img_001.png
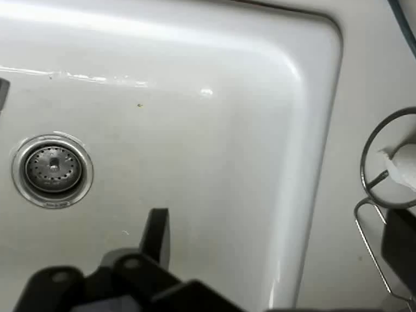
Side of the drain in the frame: left.
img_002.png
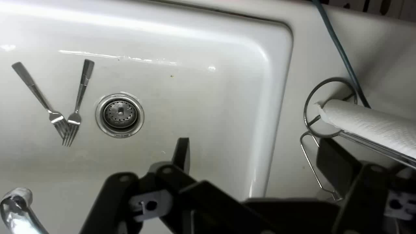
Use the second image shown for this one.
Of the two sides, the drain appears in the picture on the left.
